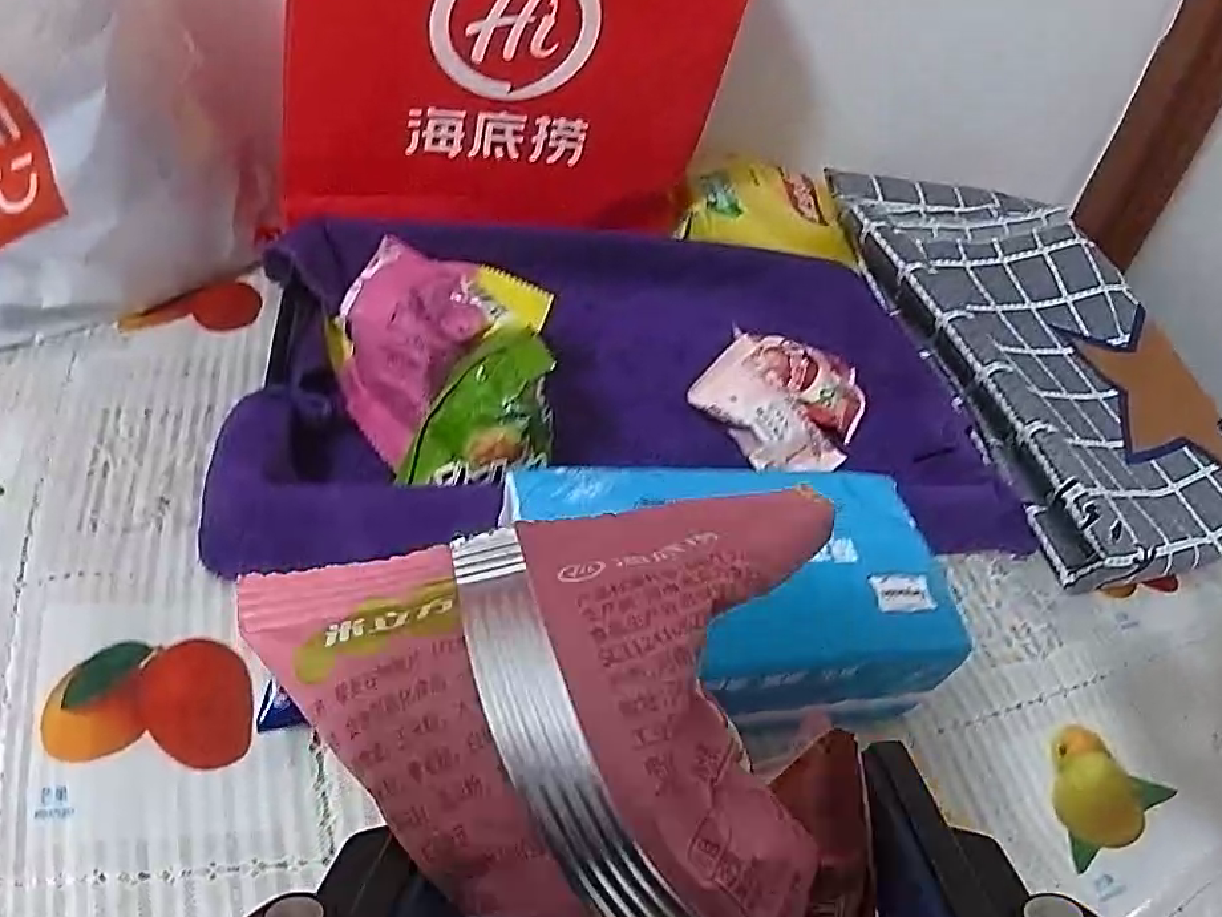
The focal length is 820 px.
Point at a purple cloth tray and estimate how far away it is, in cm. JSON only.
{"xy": [298, 493], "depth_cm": 26.8}
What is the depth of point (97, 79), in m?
0.243
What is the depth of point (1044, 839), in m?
0.295
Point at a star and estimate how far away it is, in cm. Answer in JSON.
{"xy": [1168, 409], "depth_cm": 50.9}
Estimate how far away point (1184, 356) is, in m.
0.637
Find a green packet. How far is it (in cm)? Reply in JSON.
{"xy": [489, 421], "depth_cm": 28.6}
